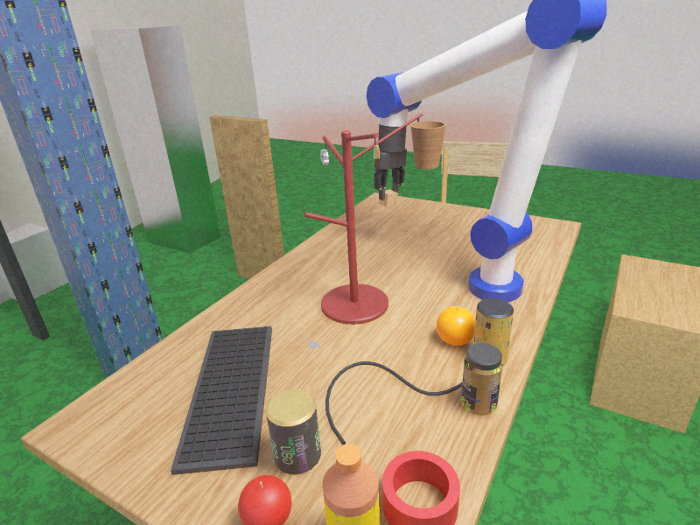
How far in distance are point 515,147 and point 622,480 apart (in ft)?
4.44

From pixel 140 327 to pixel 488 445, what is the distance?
184.6 cm

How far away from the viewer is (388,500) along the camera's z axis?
62.4 cm

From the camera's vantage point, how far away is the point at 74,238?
1.82 metres

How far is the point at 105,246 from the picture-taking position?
1940 millimetres

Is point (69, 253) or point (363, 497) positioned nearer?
point (363, 497)

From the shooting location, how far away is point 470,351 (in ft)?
2.56

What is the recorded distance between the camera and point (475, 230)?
107.0 centimetres

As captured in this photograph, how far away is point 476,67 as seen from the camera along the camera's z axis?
0.96m

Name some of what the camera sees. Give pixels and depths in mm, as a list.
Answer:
- cup (427,143): 931 mm
- can (294,431): 673 mm
- keyboard (227,403): 835 mm

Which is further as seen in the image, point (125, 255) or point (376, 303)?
point (125, 255)

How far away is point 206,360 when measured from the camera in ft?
3.12

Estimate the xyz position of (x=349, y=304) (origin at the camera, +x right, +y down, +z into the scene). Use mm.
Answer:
(-1, 97, 1105)

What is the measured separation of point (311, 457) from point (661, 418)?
170.4cm

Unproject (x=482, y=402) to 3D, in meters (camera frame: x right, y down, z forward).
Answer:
(0.219, 0.232, 0.785)

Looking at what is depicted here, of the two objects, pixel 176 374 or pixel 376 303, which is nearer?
pixel 176 374

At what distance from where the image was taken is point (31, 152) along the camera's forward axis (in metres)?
1.67

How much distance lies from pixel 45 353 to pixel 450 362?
2343 millimetres
